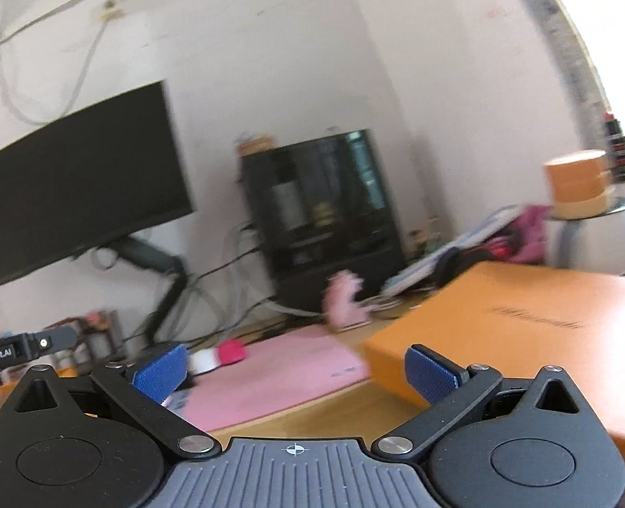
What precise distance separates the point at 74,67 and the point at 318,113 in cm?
85.3

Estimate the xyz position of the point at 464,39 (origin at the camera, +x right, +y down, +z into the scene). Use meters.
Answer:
(0.400, -0.557, 0.685)

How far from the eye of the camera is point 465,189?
939mm

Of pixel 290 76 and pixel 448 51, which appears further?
pixel 290 76

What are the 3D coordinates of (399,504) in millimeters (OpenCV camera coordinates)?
(14, 38, 40)

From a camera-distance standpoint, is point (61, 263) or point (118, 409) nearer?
point (118, 409)

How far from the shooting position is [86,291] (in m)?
0.857

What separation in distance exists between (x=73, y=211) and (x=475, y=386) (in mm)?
807

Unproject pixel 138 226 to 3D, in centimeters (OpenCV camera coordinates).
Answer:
(-37.3, -6.2, 65.9)

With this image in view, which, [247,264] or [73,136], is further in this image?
[247,264]

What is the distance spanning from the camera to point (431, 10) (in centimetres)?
72.2

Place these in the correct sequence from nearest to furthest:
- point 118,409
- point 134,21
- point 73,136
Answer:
point 118,409 < point 73,136 < point 134,21

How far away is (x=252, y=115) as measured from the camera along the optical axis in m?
0.921

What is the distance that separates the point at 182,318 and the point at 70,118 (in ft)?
2.035

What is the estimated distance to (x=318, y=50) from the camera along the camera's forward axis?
94.3 cm

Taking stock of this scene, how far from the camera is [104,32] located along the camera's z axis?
806mm

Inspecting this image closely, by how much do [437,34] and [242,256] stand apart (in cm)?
85.1

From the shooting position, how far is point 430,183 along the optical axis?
1022 millimetres

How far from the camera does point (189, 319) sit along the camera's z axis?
2.970 feet

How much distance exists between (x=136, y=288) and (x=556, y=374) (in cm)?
100.1

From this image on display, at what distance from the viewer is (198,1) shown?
86.1 centimetres

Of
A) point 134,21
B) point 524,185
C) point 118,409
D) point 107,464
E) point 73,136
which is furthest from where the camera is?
point 134,21

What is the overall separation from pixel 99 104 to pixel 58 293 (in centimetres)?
60.5
